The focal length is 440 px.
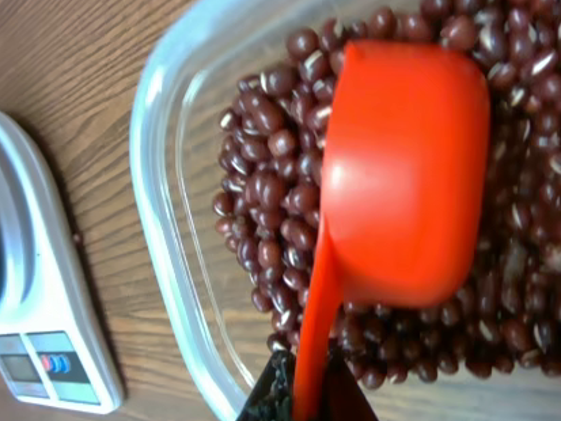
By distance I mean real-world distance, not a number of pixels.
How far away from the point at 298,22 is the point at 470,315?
0.248 feet

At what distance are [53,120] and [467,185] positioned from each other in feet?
0.924

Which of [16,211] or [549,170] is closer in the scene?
[549,170]

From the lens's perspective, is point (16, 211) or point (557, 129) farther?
point (16, 211)

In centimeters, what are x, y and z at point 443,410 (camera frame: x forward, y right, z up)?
(15.9, 6.1, -7.5)

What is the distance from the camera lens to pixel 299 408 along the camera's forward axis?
0.069 metres

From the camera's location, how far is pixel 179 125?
4.55 inches

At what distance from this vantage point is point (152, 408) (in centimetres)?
28.4

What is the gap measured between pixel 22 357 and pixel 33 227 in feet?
0.417

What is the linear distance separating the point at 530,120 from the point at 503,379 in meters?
0.099

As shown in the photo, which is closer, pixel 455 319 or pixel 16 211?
pixel 455 319

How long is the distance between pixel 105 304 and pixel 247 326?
4.94 inches

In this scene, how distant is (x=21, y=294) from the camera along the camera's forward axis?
0.956 feet

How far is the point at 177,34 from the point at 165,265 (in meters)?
0.059

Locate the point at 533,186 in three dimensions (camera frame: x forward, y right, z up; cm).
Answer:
(8.5, 5.2, 0.5)

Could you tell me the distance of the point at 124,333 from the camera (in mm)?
287

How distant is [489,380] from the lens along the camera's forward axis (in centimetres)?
14.5

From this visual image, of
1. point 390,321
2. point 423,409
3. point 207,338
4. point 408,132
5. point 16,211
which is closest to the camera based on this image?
point 408,132

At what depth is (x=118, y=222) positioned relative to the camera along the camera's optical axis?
26.6 centimetres

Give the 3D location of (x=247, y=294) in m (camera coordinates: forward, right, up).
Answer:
(0.211, -0.015, -0.040)

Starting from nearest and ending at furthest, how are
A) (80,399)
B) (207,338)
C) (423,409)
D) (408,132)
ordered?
(408,132)
(207,338)
(423,409)
(80,399)

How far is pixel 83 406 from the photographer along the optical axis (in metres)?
0.311

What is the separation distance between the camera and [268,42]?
0.340 ft
